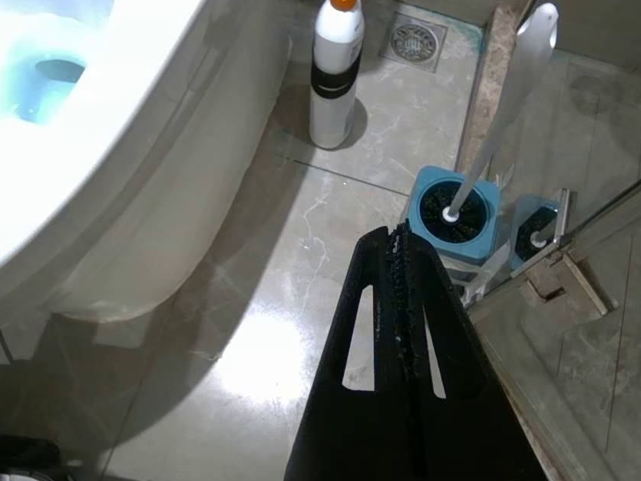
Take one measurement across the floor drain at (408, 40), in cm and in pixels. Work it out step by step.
Real size: about 7.9 cm
Edge pixels: (391, 34), (435, 50)
Size in pixels = sqrt((435 - 391)^2 + (50 - 34)^2) = 47 px
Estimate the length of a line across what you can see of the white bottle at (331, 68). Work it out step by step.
Real size: about 5.6 cm
Edge pixels: (311, 67), (357, 71)
Size in pixels = sqrt((357 - 311)^2 + (71 - 67)^2) = 46 px
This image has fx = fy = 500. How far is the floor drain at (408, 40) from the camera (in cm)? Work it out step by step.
Distance = focal length * real size / size in pixels = 500 * 7.9 / 47 = 84.0 cm
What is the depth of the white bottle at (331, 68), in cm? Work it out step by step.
Distance = focal length * real size / size in pixels = 500 * 5.6 / 46 = 60.9 cm
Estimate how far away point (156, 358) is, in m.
0.657
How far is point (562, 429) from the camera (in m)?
0.651
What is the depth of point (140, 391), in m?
0.643
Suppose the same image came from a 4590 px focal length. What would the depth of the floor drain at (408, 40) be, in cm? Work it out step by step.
Distance = focal length * real size / size in pixels = 4590 * 7.9 / 47 = 771.5 cm
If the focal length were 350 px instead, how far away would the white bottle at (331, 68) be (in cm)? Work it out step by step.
Distance = focal length * real size / size in pixels = 350 * 5.6 / 46 = 42.6 cm
